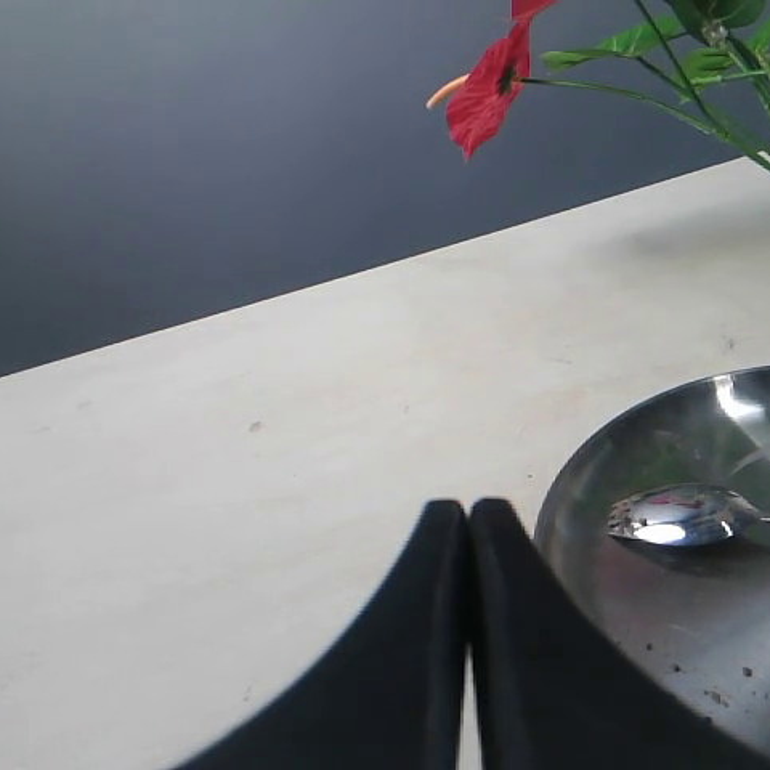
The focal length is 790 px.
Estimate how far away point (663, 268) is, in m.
0.618
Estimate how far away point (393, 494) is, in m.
0.444
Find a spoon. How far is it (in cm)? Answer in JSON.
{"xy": [679, 514], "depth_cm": 36.1}
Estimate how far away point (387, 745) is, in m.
0.060
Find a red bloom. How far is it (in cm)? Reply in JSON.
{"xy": [477, 113], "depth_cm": 53.4}
